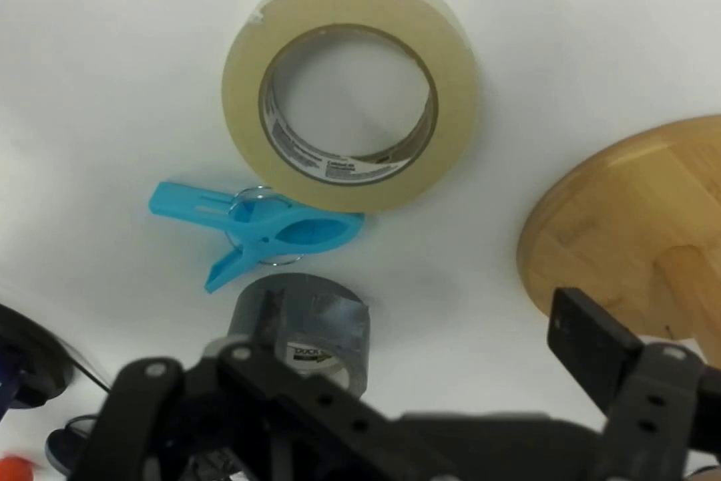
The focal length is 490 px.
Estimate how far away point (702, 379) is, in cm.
11.1
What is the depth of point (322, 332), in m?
0.310
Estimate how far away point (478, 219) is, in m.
0.294
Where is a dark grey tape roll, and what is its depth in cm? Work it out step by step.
Pixel: (300, 312)
Edges: (240, 294), (367, 348)
Apparent span = √((367 − 240)² + (348 − 294)²) = 138 px
True span ≈ 9.8 cm
Distance = focal length × true span ÷ apparent span = 490 × 9.8 ÷ 138 = 34.8 cm
